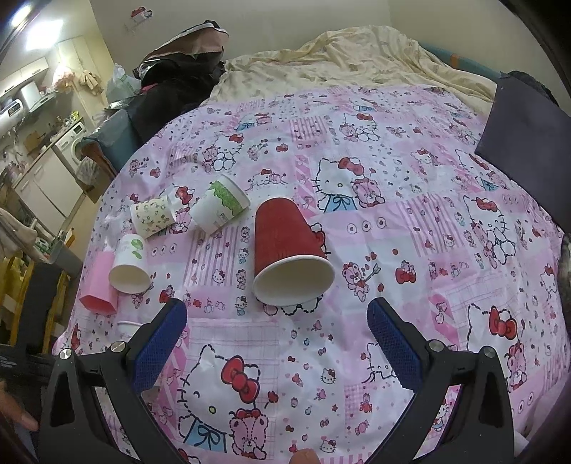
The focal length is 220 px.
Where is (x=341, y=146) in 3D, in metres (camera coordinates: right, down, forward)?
(0.133, -0.187, 0.409)

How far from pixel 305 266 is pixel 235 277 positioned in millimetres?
118

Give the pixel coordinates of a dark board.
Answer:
[527,139]

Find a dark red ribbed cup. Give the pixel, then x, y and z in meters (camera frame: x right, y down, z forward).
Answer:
(287, 250), at (0.010, 0.012, 0.207)

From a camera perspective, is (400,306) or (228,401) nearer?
(228,401)

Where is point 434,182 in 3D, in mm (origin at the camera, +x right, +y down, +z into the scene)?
(271, -94, 299)

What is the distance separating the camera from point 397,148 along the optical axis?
36.9 cm

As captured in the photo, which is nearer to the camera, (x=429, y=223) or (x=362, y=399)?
(x=362, y=399)

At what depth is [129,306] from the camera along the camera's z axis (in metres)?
0.287

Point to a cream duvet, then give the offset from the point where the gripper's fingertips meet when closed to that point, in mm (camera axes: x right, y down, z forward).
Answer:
[357,60], offset (435, -994, 712)

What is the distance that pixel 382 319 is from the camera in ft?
0.297

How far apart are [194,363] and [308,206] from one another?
278 millimetres

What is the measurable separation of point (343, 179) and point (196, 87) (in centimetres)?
101.5

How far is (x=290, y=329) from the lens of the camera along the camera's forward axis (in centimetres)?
23.9

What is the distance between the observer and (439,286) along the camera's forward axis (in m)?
0.211

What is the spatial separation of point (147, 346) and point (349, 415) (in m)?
0.203

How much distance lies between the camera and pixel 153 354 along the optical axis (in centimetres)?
7.0

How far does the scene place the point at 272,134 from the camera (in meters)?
0.489

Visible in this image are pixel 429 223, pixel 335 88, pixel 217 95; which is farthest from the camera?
pixel 217 95

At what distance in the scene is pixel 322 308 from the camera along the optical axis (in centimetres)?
24.3
